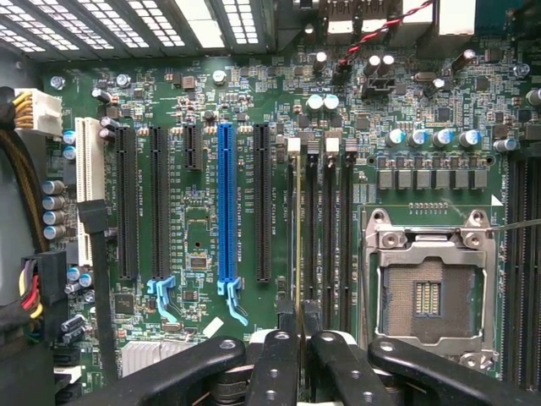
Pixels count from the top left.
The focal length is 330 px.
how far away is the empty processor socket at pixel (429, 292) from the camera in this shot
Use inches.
7.5 inches.

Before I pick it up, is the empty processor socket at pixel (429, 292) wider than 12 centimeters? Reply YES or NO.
NO.

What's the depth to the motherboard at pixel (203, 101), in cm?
19.7 centimeters.

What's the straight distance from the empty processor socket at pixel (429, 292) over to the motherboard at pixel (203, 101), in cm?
17.3 centimeters.

